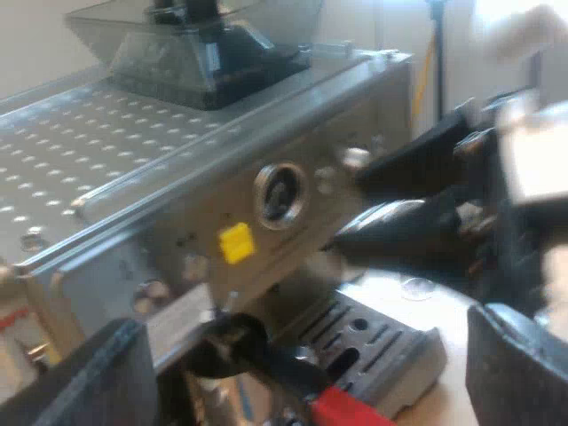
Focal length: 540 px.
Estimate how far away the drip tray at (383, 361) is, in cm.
53.6
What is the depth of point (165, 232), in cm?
27.8
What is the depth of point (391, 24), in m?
1.149
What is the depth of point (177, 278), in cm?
29.2
